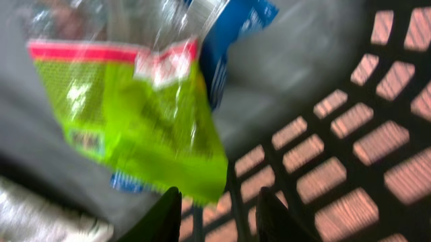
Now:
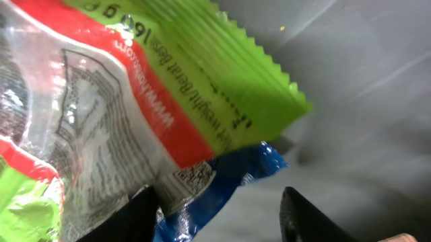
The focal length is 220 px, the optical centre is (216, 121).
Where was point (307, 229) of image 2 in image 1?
on the gripper
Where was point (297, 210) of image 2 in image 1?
on the gripper
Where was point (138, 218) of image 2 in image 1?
on the gripper
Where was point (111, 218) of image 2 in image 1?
on the gripper
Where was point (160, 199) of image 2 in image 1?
on the gripper
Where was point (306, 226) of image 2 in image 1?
on the gripper
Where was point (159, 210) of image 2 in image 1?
on the gripper
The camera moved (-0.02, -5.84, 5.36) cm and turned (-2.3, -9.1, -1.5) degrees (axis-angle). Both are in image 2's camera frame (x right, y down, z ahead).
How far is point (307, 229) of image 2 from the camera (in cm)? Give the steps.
In image 1: it moves with the camera, so can't triangulate
Depth by eye ≈ 6.6 cm
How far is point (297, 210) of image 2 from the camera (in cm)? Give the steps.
In image 1: it moves with the camera, so can't triangulate
Depth by eye ≈ 7.3 cm
